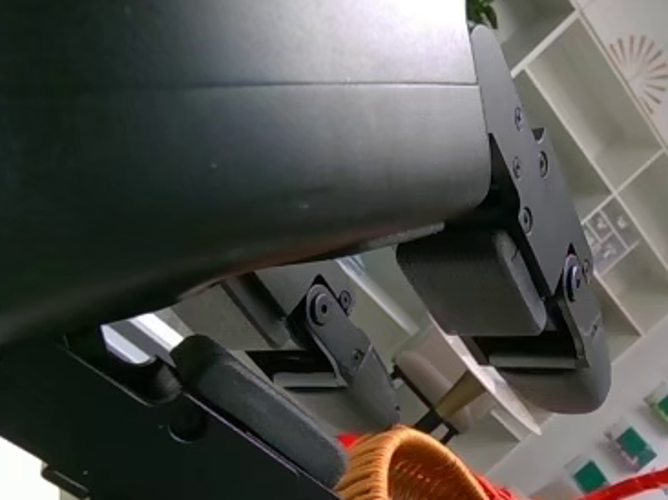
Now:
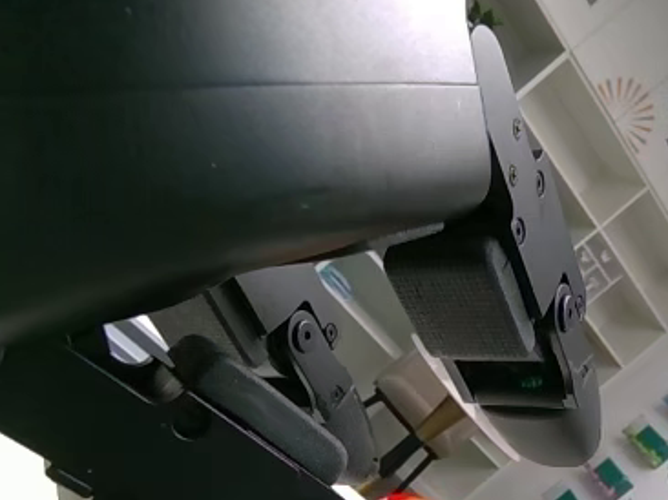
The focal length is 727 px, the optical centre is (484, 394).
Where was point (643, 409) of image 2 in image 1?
[664, 377]
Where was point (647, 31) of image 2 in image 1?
out of view
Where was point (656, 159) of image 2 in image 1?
out of view
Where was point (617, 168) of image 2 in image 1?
[632, 131]
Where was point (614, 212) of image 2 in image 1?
[629, 176]
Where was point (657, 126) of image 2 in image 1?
out of view
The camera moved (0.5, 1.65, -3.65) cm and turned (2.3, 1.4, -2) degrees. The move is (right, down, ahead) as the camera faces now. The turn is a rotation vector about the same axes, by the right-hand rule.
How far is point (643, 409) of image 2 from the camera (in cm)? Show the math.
Match in image 1: (664, 377)
Lens distortion: small
Without the rotation = (664, 377) rotated by (-2.3, -1.4, 2) degrees = (645, 412)
Shift in y = 412 - 409 = 3 px, too small to triangulate
Depth ≈ 391.9 cm
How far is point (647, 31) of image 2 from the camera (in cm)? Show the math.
Match in image 1: out of view, so can't triangulate
Depth ≈ 347.2 cm
